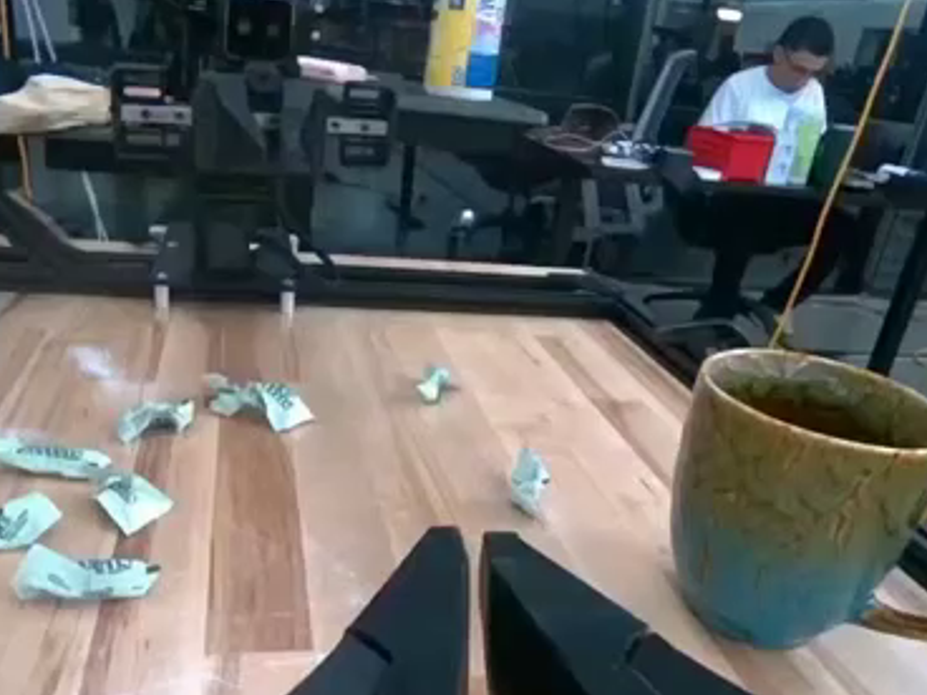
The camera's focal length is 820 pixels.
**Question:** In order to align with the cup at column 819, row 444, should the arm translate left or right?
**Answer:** Right.

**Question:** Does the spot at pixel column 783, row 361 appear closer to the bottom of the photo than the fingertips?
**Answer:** No.

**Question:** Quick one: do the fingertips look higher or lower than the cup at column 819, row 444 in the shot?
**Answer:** Lower.

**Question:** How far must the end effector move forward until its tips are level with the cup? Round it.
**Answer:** 18 cm.

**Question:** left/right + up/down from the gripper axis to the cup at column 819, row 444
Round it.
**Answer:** 14 cm right, 6 cm down.

